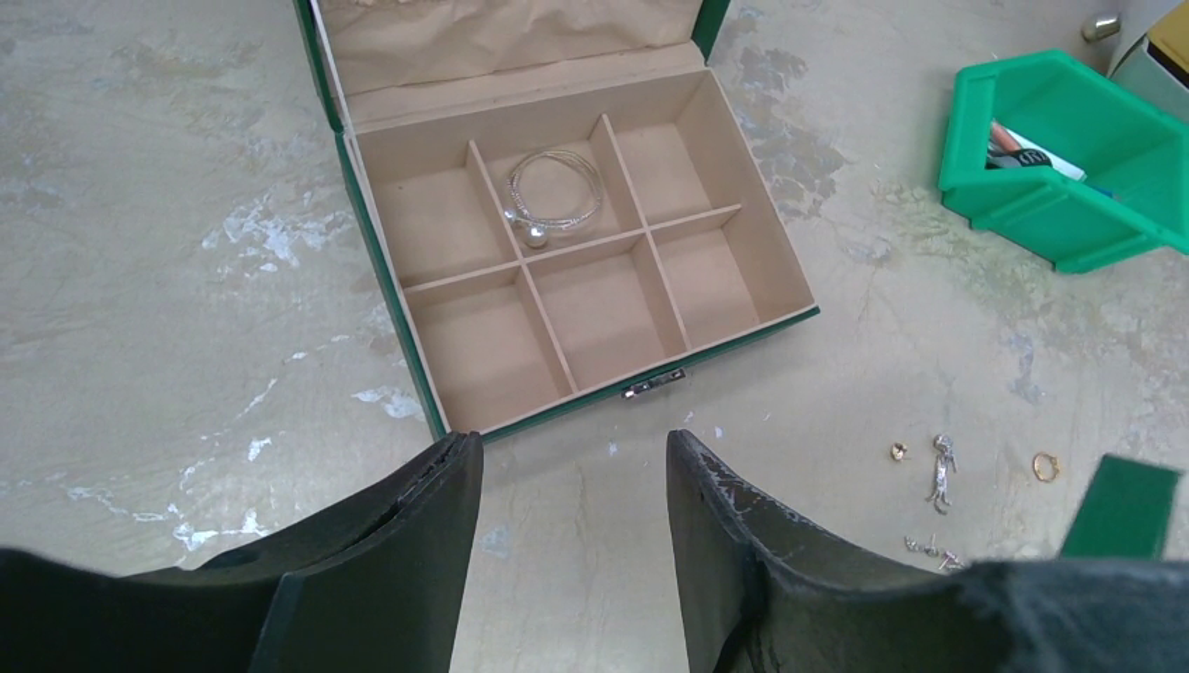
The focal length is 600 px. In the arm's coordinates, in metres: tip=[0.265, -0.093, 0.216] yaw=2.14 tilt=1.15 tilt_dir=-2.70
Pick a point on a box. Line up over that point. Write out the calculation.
Box: at (464, 84)
Going straight down, the gripper lands at: (488, 490)
Error right in the picture: about -0.031 m
Error up in the picture: about 0.208 m
Picture right, in the arm's axes = (cos(yaw), sin(yaw)) = (cos(2.14), sin(2.14)) = (-0.539, 0.842)
Picture up, in the arm's axes = (-sin(yaw), cos(yaw)) = (-0.842, -0.539)
Move = error right * picture right + error up * picture up = -0.031 * (-0.539, 0.842) + 0.208 * (-0.842, -0.539) = (-0.158, -0.138) m
Goal = tip + move = (0.265, -0.093) + (-0.158, -0.138) = (0.107, -0.231) m
Distance to move = sqrt((-0.158)^2 + (-0.138)^2) = 0.210 m
Lined up already (within 0.02 m)? 0.210 >= 0.02, so no
